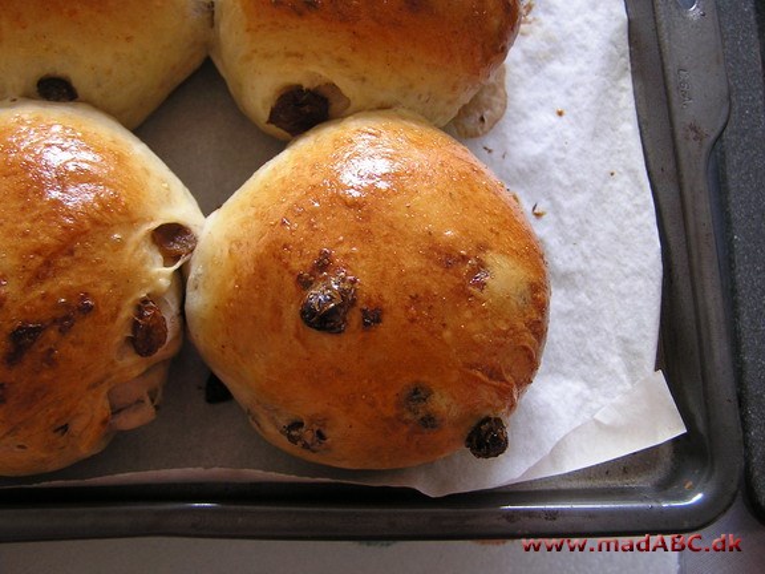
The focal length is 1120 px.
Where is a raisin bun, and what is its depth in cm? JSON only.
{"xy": [372, 296], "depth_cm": 25.5}
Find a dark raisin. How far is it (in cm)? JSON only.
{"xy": [299, 110], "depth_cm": 28.4}
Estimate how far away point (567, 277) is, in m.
0.303
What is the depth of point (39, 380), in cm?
25.1
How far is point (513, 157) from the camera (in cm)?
31.0
